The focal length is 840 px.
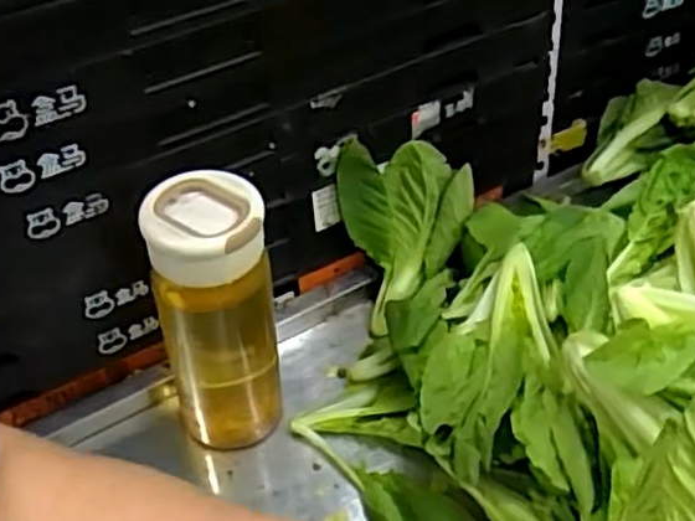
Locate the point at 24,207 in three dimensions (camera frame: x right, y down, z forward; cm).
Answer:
(-19.7, -3.2, 51.0)

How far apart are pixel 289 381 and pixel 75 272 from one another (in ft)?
0.60

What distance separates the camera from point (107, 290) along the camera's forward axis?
577 mm

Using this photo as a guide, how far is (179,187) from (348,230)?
18.6 centimetres

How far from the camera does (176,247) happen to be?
467mm

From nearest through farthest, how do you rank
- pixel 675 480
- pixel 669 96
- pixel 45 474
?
pixel 675 480, pixel 45 474, pixel 669 96

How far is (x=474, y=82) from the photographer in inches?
26.02

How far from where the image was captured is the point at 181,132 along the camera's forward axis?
0.54 metres

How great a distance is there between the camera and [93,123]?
50.3 cm

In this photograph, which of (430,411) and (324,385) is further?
(324,385)

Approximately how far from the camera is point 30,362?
22.72 inches

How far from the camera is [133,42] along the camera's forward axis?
0.49 metres

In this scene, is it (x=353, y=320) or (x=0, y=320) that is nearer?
(x=0, y=320)

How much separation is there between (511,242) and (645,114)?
0.985 feet

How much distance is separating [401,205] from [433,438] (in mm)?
215

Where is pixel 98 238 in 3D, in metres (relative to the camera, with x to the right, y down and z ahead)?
(-0.163, -0.014, 0.550)

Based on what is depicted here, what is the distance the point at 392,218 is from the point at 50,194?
26.5 centimetres

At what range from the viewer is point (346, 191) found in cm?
63.4

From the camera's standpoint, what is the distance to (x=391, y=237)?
26.28 inches

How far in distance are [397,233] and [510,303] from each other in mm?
144

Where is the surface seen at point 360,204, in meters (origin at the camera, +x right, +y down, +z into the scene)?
(0.010, -0.043, 0.641)

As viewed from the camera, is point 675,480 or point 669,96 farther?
point 669,96

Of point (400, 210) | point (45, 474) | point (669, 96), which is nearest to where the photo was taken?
point (45, 474)
